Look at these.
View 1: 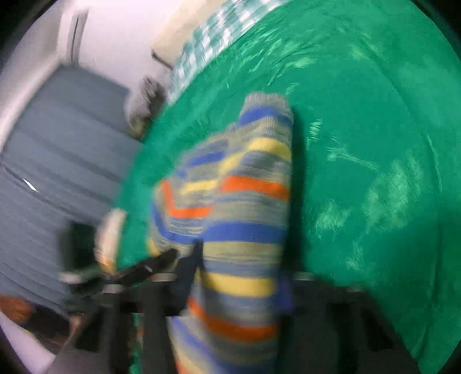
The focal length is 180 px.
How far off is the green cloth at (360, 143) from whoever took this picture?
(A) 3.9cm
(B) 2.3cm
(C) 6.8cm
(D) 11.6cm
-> C
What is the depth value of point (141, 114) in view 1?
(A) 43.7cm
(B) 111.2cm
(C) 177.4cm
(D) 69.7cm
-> C
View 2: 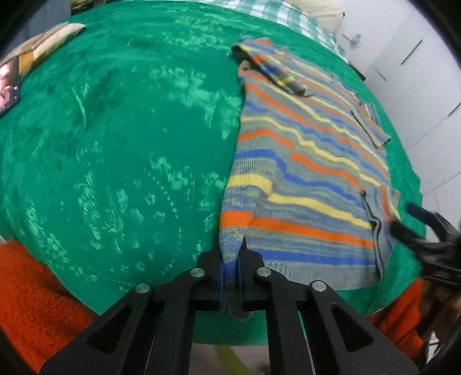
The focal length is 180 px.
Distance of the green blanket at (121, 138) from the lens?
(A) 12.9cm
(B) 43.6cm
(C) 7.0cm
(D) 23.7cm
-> A
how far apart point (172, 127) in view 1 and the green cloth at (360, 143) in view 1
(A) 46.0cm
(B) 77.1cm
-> A
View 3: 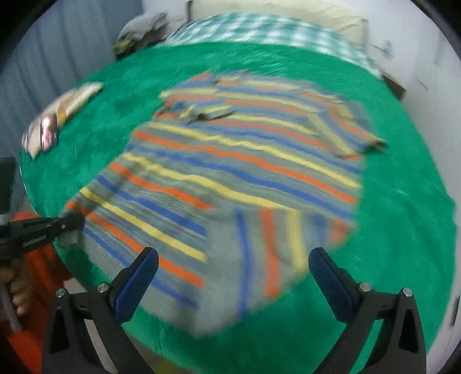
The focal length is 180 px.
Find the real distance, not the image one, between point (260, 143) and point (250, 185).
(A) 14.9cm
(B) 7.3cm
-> B
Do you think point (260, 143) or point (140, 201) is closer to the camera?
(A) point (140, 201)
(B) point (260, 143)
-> A
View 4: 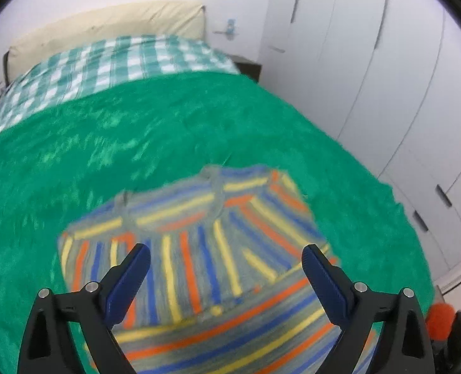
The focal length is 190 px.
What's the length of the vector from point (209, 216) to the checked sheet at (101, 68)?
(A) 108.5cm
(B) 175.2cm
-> A
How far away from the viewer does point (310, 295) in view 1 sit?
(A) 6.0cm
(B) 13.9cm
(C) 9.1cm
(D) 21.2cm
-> A
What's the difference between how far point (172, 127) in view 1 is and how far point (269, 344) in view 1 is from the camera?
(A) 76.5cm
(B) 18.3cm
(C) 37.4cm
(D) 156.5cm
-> C
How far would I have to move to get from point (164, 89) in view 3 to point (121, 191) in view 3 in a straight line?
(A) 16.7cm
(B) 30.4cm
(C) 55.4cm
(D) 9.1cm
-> B
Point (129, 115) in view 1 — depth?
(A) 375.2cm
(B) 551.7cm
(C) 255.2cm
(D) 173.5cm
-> D
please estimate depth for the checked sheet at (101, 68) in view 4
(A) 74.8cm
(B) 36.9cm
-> A
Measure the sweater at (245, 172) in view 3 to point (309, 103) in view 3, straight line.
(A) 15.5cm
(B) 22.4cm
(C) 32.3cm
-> B
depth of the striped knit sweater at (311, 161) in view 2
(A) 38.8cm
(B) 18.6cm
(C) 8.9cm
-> B
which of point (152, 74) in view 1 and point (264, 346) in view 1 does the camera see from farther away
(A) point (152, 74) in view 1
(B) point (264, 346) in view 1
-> A
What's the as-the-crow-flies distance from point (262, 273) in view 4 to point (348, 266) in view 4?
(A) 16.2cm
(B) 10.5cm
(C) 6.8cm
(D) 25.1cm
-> A
